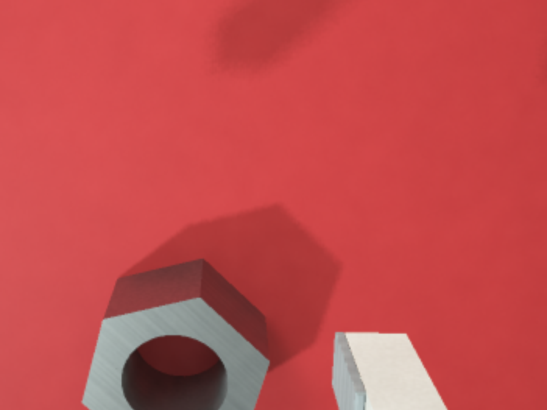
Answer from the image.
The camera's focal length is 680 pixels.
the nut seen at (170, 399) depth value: 7 in
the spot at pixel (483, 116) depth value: 6 in
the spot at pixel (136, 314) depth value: 6 in
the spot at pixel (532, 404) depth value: 7 in
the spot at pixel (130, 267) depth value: 7 in
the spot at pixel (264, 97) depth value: 6 in
